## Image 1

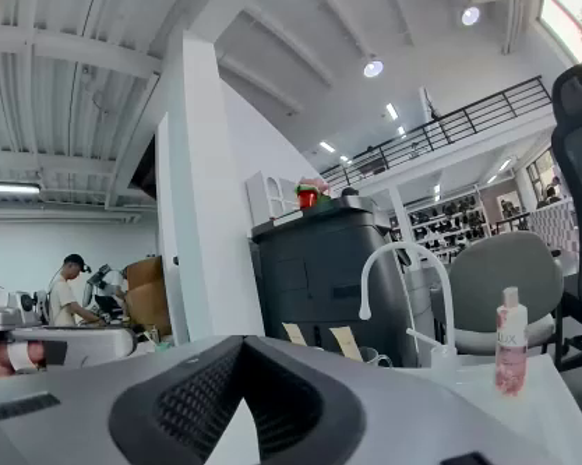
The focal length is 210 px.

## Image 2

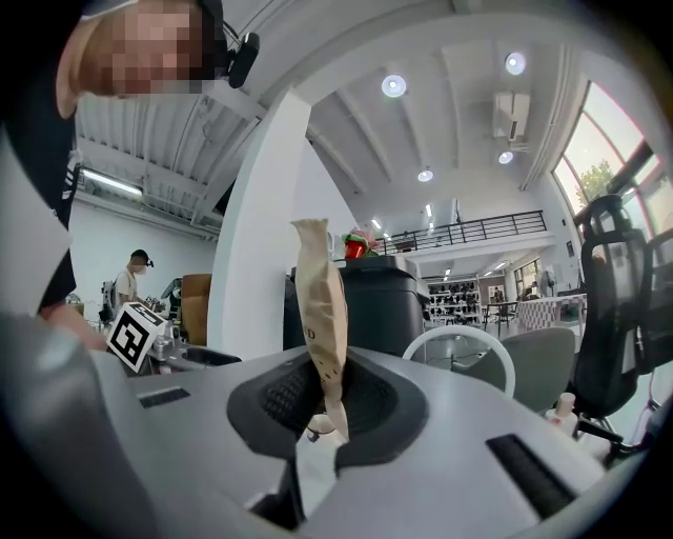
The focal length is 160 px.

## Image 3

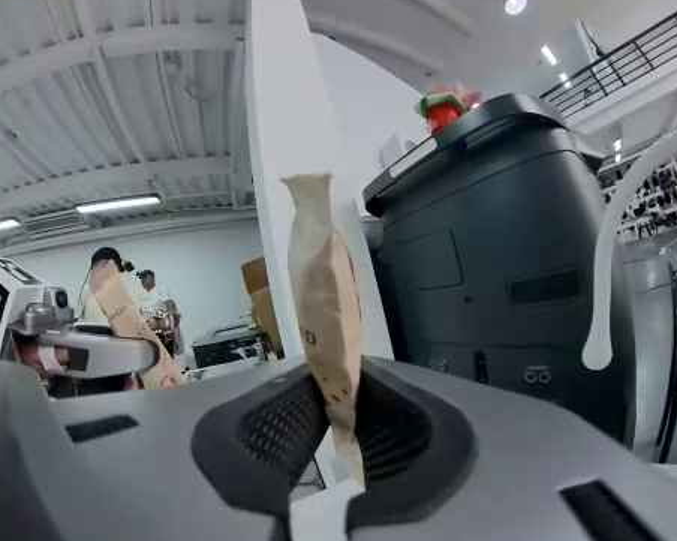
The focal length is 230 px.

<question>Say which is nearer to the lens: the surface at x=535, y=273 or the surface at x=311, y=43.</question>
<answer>surface at x=535, y=273</answer>
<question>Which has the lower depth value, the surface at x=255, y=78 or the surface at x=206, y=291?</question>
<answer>surface at x=255, y=78</answer>
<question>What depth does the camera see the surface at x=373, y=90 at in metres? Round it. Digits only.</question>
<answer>2.0</answer>
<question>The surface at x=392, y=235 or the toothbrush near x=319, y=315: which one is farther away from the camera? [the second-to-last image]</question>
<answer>surface at x=392, y=235</answer>
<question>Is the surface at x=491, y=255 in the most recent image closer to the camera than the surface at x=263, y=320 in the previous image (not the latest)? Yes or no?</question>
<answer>Yes</answer>
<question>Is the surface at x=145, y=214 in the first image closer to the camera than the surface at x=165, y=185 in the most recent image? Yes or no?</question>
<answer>No</answer>
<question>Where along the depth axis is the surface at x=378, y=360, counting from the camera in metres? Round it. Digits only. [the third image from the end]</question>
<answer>0.5</answer>
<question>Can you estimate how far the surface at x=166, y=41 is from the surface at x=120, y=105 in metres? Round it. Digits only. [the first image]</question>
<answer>0.9</answer>
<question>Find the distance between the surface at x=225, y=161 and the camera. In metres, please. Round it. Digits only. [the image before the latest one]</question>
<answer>1.5</answer>
